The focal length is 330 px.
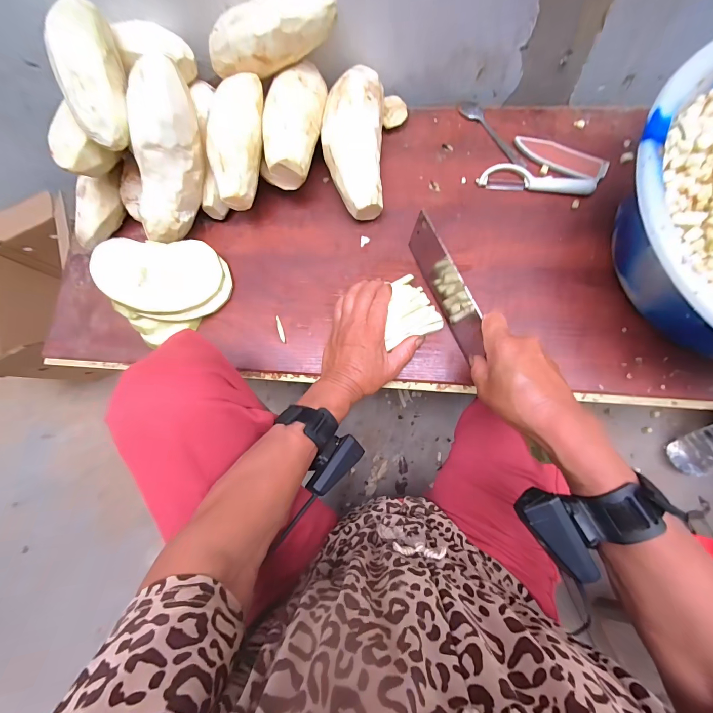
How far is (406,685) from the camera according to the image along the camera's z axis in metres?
0.167

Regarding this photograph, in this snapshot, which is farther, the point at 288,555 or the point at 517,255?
the point at 517,255

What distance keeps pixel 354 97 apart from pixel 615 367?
0.444 m

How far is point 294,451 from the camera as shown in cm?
29.9

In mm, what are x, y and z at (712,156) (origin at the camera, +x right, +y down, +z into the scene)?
(329, -185, 304)

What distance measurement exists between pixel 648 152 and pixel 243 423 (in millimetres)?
437

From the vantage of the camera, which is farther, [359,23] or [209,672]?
[359,23]

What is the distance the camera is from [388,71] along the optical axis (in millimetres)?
453

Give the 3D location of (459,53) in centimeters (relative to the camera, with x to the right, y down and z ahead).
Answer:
(13.3, -39.3, 42.7)

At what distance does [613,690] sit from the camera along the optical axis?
203 mm

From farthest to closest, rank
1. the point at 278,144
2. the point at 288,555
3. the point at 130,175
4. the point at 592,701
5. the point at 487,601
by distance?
the point at 130,175, the point at 278,144, the point at 288,555, the point at 487,601, the point at 592,701

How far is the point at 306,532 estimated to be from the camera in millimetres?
357

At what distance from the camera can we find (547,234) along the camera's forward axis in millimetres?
424

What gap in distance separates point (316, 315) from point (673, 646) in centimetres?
41.9

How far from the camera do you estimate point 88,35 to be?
332mm

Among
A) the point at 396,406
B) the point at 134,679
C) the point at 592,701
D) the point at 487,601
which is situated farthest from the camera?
the point at 396,406

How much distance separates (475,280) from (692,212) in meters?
0.200

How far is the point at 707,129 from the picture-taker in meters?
0.312

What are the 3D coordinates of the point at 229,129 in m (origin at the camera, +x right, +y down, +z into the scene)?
(-0.145, -0.259, 0.376)

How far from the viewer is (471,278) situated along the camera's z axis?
41.9cm

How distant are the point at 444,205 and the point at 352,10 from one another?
26.4 cm

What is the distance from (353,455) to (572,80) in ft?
1.914

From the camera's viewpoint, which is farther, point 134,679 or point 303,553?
point 303,553
